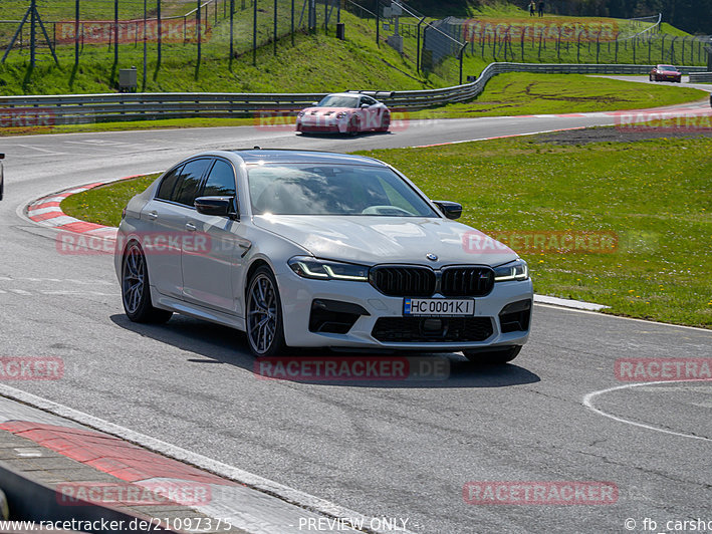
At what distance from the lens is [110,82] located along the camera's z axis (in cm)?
4560

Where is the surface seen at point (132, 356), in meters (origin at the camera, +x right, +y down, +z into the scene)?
(-1.72, 0.69, 8.79)

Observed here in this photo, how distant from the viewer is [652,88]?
232 feet

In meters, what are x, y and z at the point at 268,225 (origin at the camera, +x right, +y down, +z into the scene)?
(-0.69, -0.33, 8.98)

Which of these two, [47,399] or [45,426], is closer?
[45,426]

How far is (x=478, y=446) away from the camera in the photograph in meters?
6.35

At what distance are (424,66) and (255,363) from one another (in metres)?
62.7

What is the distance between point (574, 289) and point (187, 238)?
686 centimetres

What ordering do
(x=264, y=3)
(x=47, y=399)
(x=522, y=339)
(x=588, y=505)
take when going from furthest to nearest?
(x=264, y=3), (x=522, y=339), (x=47, y=399), (x=588, y=505)

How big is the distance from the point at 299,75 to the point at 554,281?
4138 cm

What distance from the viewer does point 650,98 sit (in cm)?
6260

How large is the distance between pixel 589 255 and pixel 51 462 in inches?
624

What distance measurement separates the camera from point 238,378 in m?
8.04

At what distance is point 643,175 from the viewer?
2864 centimetres

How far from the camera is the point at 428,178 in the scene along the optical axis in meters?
28.5

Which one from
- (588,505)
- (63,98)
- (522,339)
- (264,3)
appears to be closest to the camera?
(588,505)

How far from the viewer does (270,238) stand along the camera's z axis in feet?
28.7

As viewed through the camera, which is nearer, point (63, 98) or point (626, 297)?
point (626, 297)

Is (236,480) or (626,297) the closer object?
(236,480)

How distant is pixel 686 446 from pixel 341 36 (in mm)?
58626

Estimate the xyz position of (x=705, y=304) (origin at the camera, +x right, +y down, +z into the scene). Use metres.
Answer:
(4.39, 0.47, 14.35)

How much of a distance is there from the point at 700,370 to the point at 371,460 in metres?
4.33

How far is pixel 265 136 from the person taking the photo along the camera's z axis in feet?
124
